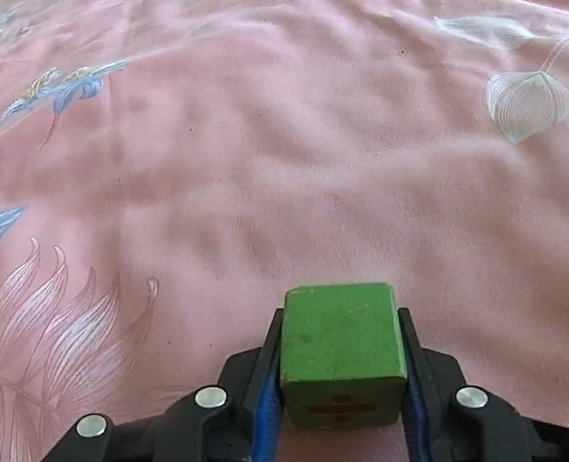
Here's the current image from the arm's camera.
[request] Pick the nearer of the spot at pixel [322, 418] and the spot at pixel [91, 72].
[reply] spot at pixel [322, 418]
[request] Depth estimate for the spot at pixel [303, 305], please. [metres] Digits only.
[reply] 0.102
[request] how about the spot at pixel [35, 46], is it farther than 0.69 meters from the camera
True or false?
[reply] false
